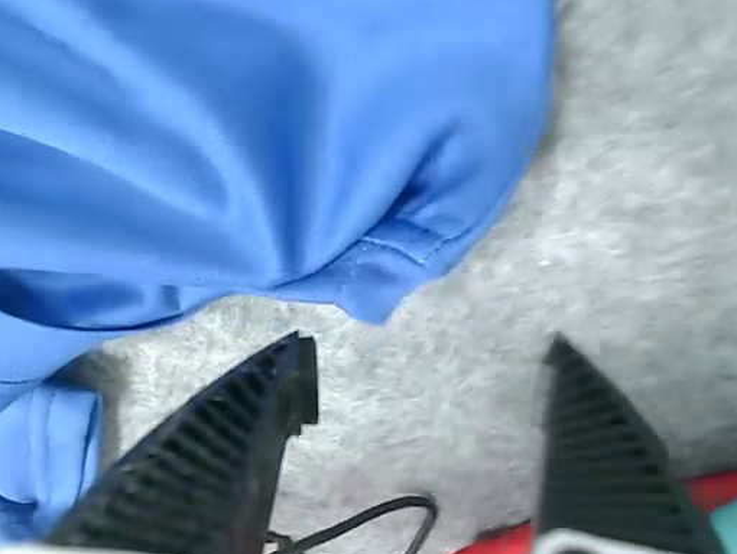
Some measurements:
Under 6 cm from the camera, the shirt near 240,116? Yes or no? no
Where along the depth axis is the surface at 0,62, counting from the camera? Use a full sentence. Along the camera's viewing axis, the surface at 0,62 is 14 cm out.
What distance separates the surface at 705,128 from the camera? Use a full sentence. The depth of the surface at 705,128 is 15 cm.
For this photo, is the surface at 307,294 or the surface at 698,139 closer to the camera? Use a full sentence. The nearer to the camera, of the surface at 307,294 and the surface at 698,139, is the surface at 698,139.
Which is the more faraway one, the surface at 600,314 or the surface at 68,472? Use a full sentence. Ranking the surface at 600,314 and the surface at 68,472 by depth, the farther comes out as the surface at 68,472.
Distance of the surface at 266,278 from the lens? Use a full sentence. In this image, the depth of the surface at 266,278 is roughly 16 cm.
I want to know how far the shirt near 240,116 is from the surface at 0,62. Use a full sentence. The shirt near 240,116 and the surface at 0,62 are 5 cm apart.
